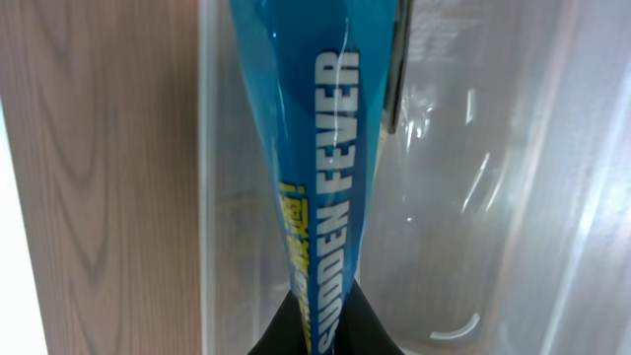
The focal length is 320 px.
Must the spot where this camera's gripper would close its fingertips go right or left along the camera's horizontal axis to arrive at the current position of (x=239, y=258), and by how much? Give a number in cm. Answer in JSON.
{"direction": "left", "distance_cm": 5.9}

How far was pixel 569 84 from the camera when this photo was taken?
0.150 meters

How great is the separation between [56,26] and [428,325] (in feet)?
1.210

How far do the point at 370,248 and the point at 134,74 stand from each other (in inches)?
8.64

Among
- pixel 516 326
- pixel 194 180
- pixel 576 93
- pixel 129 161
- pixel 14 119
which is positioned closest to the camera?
pixel 576 93

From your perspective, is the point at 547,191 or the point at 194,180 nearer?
the point at 547,191

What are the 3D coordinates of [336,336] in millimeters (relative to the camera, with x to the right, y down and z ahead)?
(4, 31, 62)

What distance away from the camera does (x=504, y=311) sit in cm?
18.0

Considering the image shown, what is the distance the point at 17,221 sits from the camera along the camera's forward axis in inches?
13.19

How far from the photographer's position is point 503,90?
0.160 metres

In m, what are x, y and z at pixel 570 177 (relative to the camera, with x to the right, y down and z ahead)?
(0.125, 0.000, 0.157)

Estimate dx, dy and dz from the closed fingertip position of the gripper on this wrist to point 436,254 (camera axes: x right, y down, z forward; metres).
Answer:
(0.070, 0.011, 0.093)

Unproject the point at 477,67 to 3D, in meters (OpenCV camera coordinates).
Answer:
(0.081, -0.057, 0.162)

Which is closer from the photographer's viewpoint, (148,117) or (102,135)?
(148,117)

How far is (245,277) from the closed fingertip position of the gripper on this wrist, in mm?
163

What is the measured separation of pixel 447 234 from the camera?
184 mm

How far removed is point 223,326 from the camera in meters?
0.262

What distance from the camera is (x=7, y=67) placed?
0.299 metres

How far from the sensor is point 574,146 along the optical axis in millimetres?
154

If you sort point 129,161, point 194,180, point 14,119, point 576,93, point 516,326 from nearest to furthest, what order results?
point 576,93 < point 516,326 < point 194,180 < point 129,161 < point 14,119

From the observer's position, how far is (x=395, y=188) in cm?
18.9

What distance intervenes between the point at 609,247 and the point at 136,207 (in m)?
0.322

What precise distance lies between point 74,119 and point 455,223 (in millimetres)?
320

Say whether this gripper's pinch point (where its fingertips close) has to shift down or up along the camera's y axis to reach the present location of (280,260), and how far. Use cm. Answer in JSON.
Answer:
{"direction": "down", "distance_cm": 2.5}

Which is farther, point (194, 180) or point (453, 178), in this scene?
point (194, 180)

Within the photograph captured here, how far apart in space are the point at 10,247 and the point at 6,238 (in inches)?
0.41
